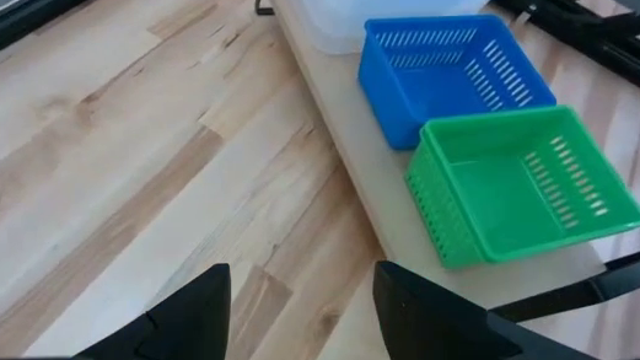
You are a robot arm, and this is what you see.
**If this photo were mirrored left to right, would the blue basket at 446,66 end up on the left half?**
Yes.

**If this picture were projected onto a translucent screen, which side would the green basket at 516,187 be on for someone watching from behind it: left or right?**
Left.

